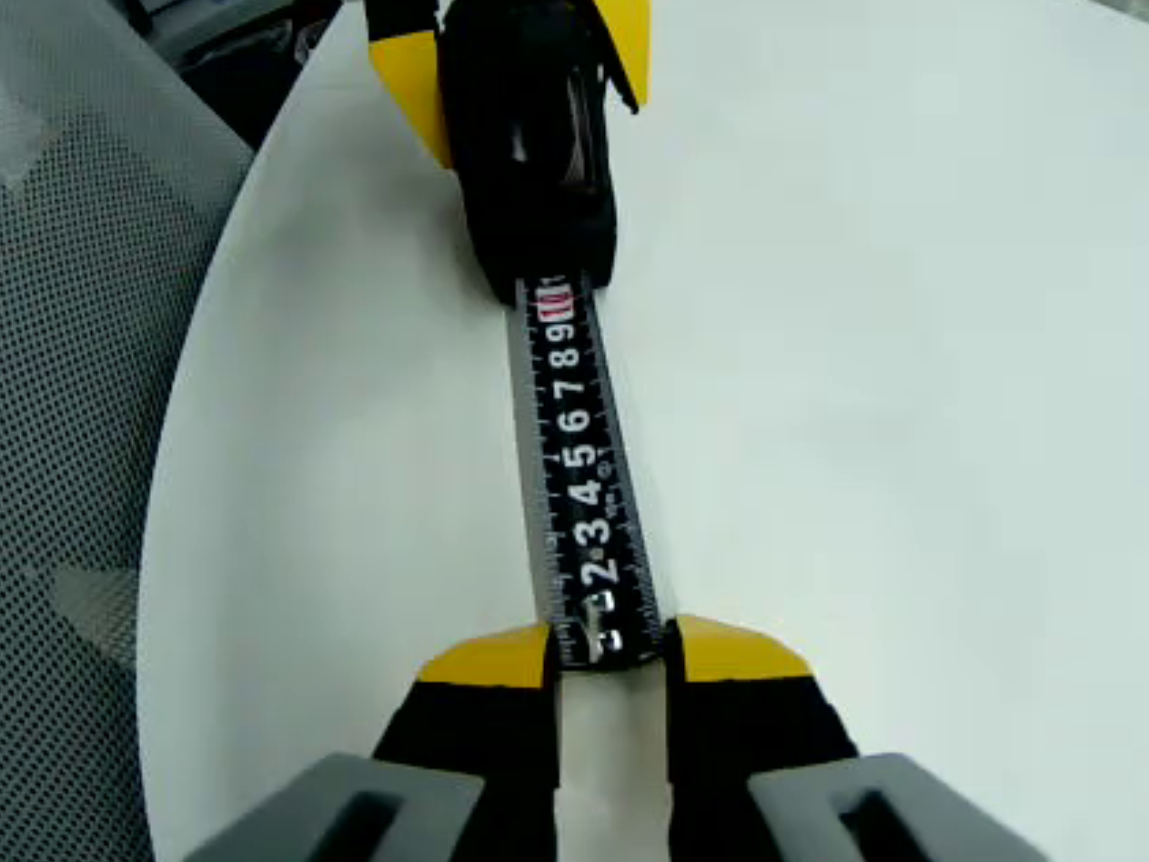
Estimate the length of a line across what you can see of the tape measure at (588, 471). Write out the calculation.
Real size ≈ 2.4 cm
Edge pixels: (526, 485), (624, 464)
Size in the image = √((624 - 526)² + (485 - 464)²) = 100 px
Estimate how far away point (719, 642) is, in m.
0.094
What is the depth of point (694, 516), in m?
0.141
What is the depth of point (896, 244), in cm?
19.5
